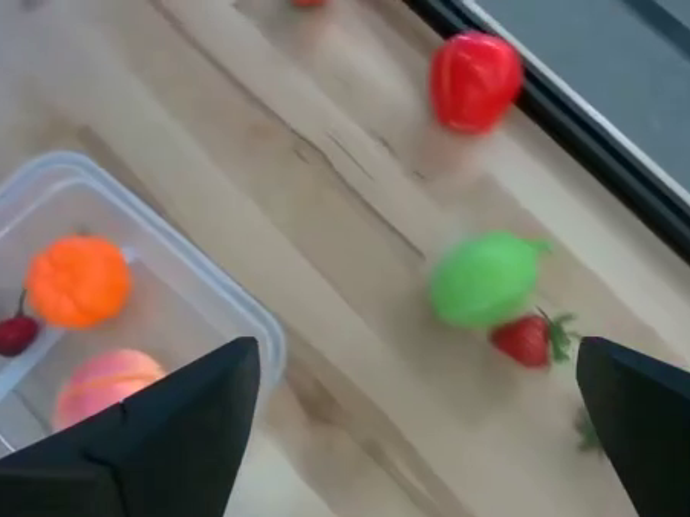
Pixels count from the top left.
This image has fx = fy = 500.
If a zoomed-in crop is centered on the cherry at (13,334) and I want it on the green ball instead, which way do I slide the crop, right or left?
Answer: Right.
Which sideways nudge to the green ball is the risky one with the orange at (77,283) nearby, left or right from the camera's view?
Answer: Left.
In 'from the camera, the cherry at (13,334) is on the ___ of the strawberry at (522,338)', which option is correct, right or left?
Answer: Left.
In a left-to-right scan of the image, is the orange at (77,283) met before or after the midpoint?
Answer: Before.
